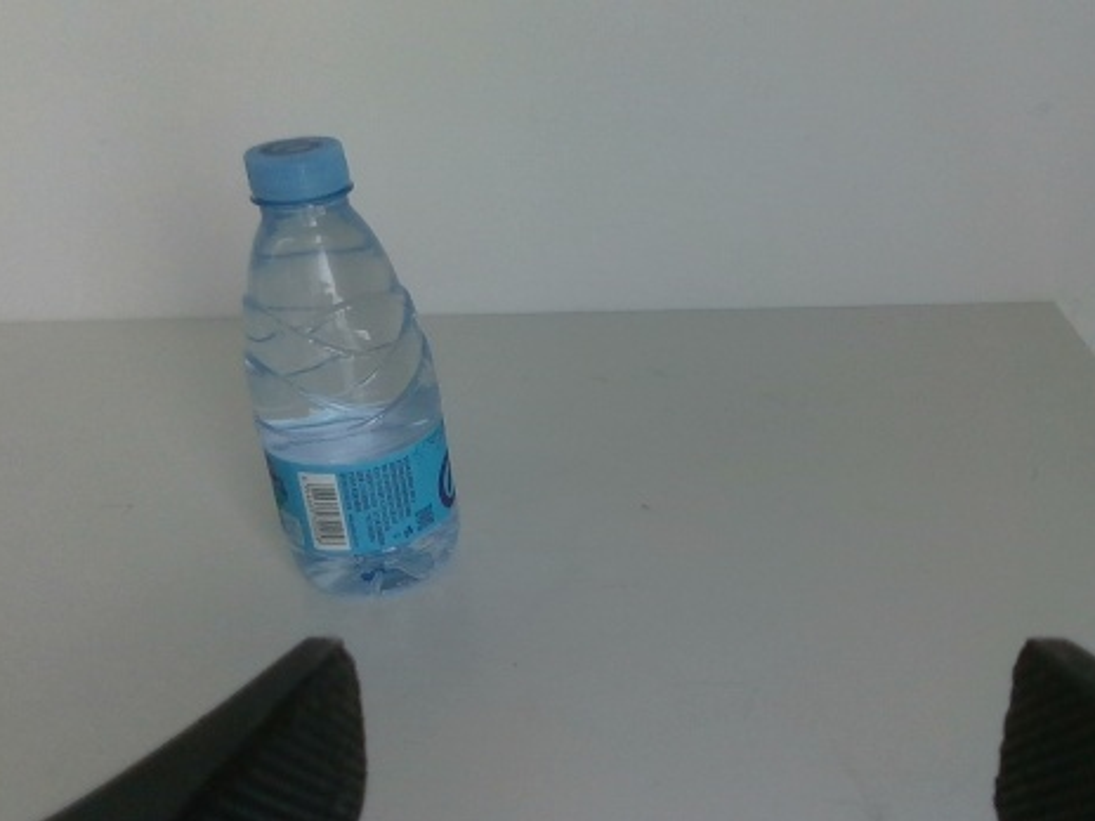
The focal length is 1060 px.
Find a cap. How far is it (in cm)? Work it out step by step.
Position in the image: (296, 166)
Edges: (249, 177), (345, 161)
Span in pixels = sqrt((345 - 249)^2 + (177 - 161)^2) = 97 px
True span: about 3.0 cm
Distance = focal length * true span / span in pixels = 1060 * 3.0 / 97 = 32.8 cm
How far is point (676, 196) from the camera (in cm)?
59.8
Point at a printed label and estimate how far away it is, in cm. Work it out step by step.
Position in the image: (359, 508)
Edges: (278, 511), (453, 480)
Span in pixels = sqrt((453 - 278)^2 + (511 - 480)^2) = 178 px
True span: about 6.5 cm
Distance = focal length * true span / span in pixels = 1060 * 6.5 / 178 = 38.7 cm
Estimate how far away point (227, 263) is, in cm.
62.8
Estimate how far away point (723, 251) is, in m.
0.614
